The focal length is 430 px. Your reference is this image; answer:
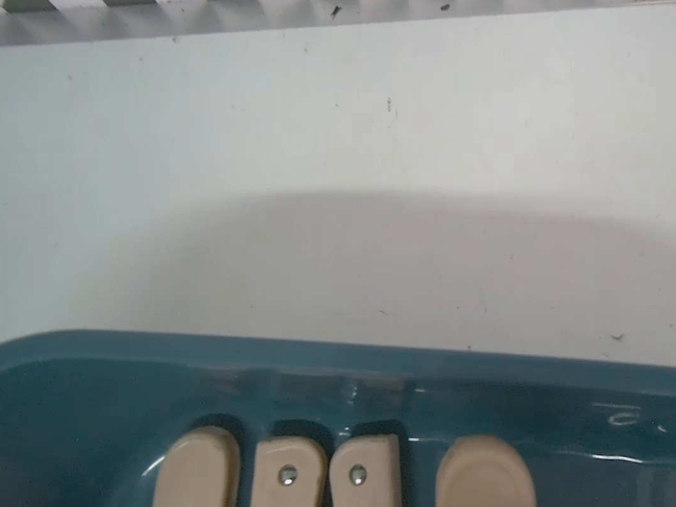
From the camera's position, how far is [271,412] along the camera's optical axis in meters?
0.14

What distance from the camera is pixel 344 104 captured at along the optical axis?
0.19 m

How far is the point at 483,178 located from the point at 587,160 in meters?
0.04

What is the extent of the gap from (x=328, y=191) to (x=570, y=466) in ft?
0.43

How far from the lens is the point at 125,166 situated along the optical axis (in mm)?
207

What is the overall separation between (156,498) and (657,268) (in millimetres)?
185

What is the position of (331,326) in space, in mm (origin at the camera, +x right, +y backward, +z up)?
(-1, -159, -26)

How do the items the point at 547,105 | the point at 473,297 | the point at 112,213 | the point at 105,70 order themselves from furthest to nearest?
1. the point at 105,70
2. the point at 112,213
3. the point at 547,105
4. the point at 473,297

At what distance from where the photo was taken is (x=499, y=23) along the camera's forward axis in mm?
191

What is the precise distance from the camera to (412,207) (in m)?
0.17

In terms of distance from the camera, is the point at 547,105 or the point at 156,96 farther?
the point at 156,96

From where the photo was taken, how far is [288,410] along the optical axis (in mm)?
137

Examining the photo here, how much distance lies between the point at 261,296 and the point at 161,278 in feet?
0.13

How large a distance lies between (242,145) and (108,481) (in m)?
0.12

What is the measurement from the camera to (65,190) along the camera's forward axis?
208 mm

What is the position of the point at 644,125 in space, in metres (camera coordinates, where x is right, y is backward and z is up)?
(0.127, -0.157, 0.051)

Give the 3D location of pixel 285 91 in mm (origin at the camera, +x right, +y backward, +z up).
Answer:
(-19, -202, 64)

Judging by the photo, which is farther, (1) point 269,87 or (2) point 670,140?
(1) point 269,87

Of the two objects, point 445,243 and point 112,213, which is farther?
point 112,213

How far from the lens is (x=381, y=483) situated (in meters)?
0.12

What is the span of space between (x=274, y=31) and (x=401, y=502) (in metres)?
0.19

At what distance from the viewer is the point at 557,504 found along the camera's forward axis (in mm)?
114

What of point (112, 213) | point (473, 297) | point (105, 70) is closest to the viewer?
point (473, 297)
